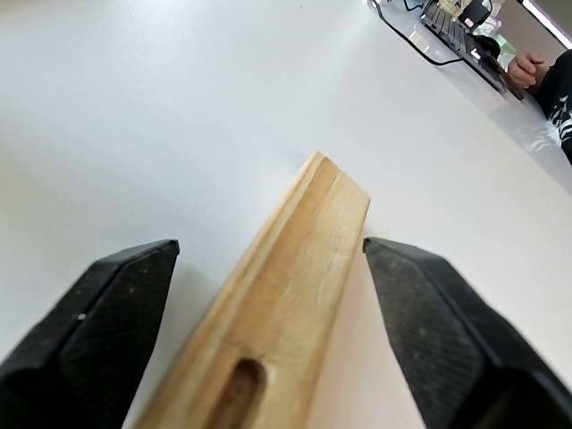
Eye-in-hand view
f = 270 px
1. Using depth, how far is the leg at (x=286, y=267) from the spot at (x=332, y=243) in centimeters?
My estimate is 2.8 centimetres.
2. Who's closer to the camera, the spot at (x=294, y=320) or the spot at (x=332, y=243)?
The spot at (x=294, y=320) is in front.
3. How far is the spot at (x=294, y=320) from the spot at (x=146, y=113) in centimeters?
Straight line: 11.1 centimetres.
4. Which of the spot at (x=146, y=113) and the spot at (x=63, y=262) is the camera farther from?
The spot at (x=146, y=113) is the farther one.
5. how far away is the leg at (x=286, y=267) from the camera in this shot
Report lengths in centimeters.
Around 9.6 centimetres.
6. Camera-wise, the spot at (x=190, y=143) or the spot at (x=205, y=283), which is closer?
The spot at (x=205, y=283) sits closer.
